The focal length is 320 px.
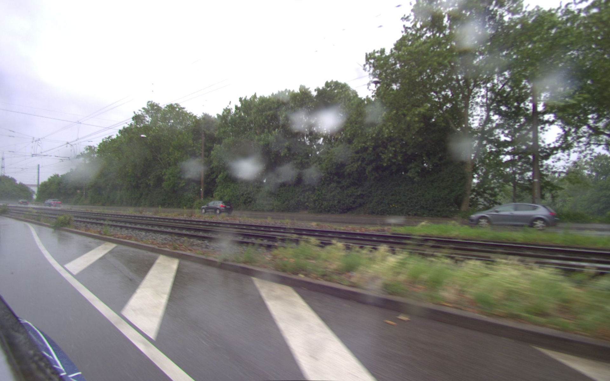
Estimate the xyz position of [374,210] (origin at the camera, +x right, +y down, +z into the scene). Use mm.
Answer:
(6808, 1825, 29070)

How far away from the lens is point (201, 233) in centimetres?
1365

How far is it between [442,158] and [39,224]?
90.0ft

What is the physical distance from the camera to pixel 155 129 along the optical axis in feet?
176

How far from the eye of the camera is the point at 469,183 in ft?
82.8

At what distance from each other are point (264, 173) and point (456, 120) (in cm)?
2175

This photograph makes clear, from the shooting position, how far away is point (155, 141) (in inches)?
1974

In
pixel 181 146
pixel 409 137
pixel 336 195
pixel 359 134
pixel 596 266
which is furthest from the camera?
pixel 181 146

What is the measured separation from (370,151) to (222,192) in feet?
82.3

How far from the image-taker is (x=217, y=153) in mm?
42442

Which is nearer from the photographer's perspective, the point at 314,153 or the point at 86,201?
the point at 314,153

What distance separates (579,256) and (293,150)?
2914 centimetres

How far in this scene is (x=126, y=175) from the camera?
6496 cm

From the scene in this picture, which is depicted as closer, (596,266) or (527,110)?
(596,266)

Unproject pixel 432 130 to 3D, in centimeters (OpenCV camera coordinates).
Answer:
(1090, -475, 2606)

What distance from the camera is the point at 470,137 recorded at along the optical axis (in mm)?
24193

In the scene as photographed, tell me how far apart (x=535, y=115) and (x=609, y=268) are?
2140 cm

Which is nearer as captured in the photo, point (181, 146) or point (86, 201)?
point (181, 146)

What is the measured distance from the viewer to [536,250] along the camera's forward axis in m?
8.82

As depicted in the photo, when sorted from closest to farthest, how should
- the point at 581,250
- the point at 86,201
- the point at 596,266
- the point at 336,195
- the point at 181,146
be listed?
the point at 596,266 < the point at 581,250 < the point at 336,195 < the point at 181,146 < the point at 86,201

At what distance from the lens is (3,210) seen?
87.5ft

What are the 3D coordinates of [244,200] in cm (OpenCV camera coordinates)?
(-708, 138, 3991)

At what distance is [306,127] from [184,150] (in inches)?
1002
